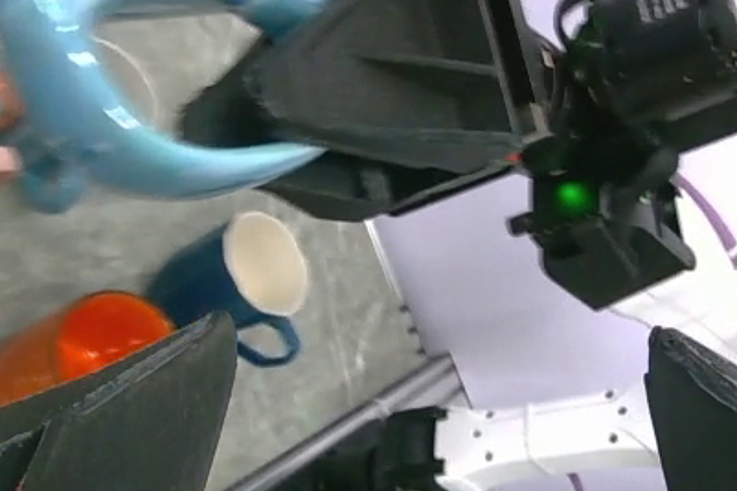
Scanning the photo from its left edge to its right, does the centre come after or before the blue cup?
After

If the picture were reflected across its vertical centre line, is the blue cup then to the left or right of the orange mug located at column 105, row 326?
Left

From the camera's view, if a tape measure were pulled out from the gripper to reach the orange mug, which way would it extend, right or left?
Left

